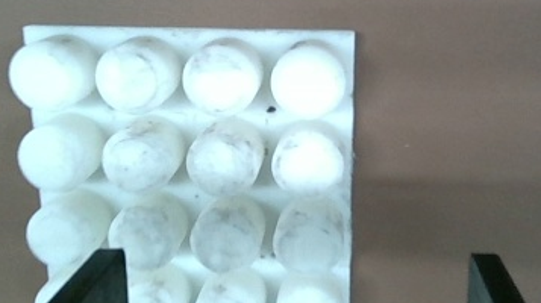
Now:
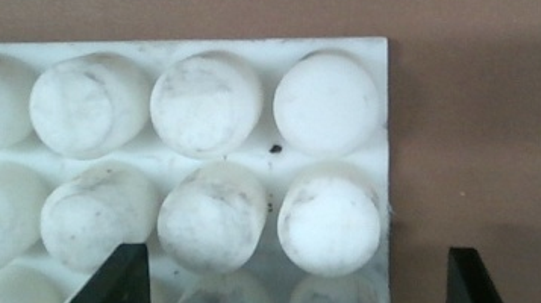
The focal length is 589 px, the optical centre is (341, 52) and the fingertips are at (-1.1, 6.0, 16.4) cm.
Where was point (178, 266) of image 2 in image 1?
[200, 191]
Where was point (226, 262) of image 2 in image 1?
[235, 189]
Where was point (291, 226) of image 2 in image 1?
[281, 165]
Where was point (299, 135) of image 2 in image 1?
[288, 101]
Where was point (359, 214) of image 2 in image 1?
[329, 158]
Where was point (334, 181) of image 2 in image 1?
[312, 134]
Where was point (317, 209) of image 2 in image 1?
[299, 154]
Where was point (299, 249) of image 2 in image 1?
[286, 181]
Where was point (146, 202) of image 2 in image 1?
[178, 145]
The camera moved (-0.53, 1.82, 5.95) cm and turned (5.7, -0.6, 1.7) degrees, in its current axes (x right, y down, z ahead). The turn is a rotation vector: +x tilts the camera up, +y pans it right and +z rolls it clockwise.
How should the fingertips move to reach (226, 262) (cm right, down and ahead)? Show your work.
In image 1: (235, 189)
Lens distortion: small
Corrected for the turn = (235, 189) rotated by (-5.7, 0.6, -1.7) degrees = (243, 255)
Parallax in x = 243 − 226 = 17 px
Pixels from centre = 243 − 341 = -98 px
Depth = (focal length × move right − pixels from centre × move ahead) ÷ parallax = (589 × (-0.53) − (-98) × 5.95) ÷ 17 = (-312.17 − (-583.1)) ÷ 17 = 270.93 ÷ 17 = 15.9 cm
Right of the camera = (x − centre x) × depth ÷ focal length = (226 − 341) × 15.9 ÷ 589 = -3.1 cm
Down from the camera = (y − centre y) × depth ÷ focal length = (262 − 52) × 15.9 ÷ 589 = 5.7 cm
From the fingertips = (right, down, depth) − fingertips = (-3.1, 5.7, 15.9) − (-1.1, 6.0, 16.4) = (-2.0, -0.3, -0.5) cm
Between the fingers? maybe
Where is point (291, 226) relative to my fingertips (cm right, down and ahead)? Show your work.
In image 1: (281, 165)
Lens distortion: small
Corrected for the turn = (281, 165) rotated by (-5.7, 0.6, -1.7) degrees = (290, 229)
Parallax in y = 229 − 226 = 3 px, too small to triangulate
Depth by eye ≈ 15.3 cm
Right of the camera = (x − centre x) × depth ÷ focal length = (291 − 341) × 15.3 ÷ 589 = -1.3 cm
Down from the camera = (y − centre y) × depth ÷ focal length = (226 − 52) × 15.3 ÷ 589 = 4.5 cm
From the fingertips = (right, down, depth) − fingertips = (-1.3, 4.5, 15.3) − (-1.1, 6.0, 16.4) = (-0.2, -1.5, -1.1) cm
Between the fingers? maybe
